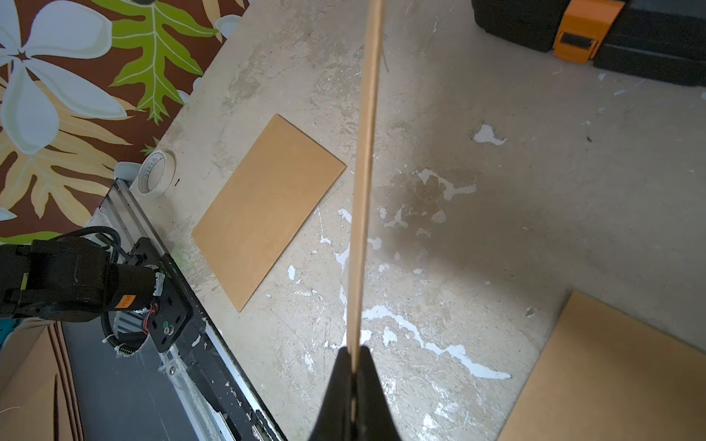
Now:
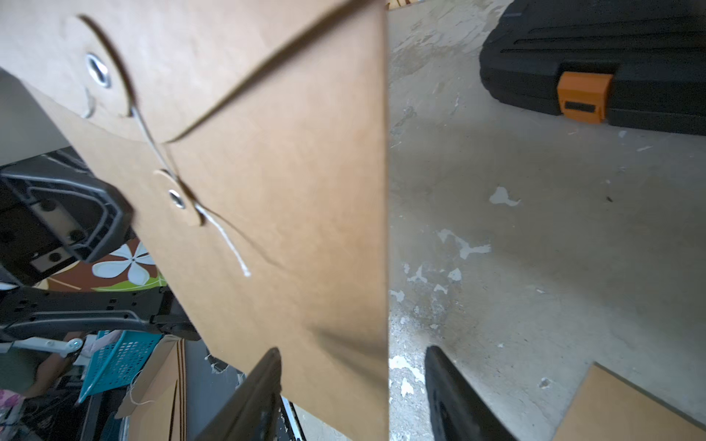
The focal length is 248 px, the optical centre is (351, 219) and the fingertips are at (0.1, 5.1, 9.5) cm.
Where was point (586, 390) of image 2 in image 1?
[567, 313]
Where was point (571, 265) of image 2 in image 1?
[554, 202]
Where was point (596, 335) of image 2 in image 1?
[575, 264]
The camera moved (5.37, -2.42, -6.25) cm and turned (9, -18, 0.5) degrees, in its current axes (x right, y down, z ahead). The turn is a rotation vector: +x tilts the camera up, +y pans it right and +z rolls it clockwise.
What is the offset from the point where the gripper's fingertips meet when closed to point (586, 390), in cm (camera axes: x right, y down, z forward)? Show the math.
In image 1: (567, 313)
Lens distortion: small
Corrected for the turn = (567, 313) rotated by (-9, 18, -0.5) degrees = (809, 421)
Shift in x = 809 - 586 = 223 px
Pixels from centre = 809 - 351 = 458 px
Depth = (focal length · move right - pixels from centre · move ahead) / shift = (248 · 5.37 - 458 · (-6.25)) / 223 = (1331.76 - (-2862.5)) / 223 = 4194.26 / 223 = 18.8 cm
Right of the camera ≈ 17.9 cm
Down from the camera ≈ 12.1 cm
From the fingertips = (right, down, depth) - fingertips = (17.9, 12.1, 18.8) - (0.1, 5.1, 9.5) = (17.8, 7.0, 9.3) cm
Between the fingers? no
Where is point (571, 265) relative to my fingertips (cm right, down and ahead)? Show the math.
In image 1: (554, 202)
Lens distortion: small
Corrected for the turn = (554, 202) rotated by (-9, 18, -0.5) degrees = (737, 240)
Shift in x = 737 - 571 = 166 px
Pixels from centre = 737 - 351 = 386 px
Depth = (focal length · move right - pixels from centre · move ahead) / shift = (248 · 5.37 - 386 · (-6.25)) / 166 = (1331.76 - (-2412.5)) / 166 = 3744.26 / 166 = 22.6 cm
Right of the camera ≈ 20.1 cm
Down from the camera ≈ 3.9 cm
From the fingertips = (right, down, depth) - fingertips = (20.1, 3.9, 22.6) - (0.1, 5.1, 9.5) = (20.0, -1.2, 13.1) cm
Between the fingers? no
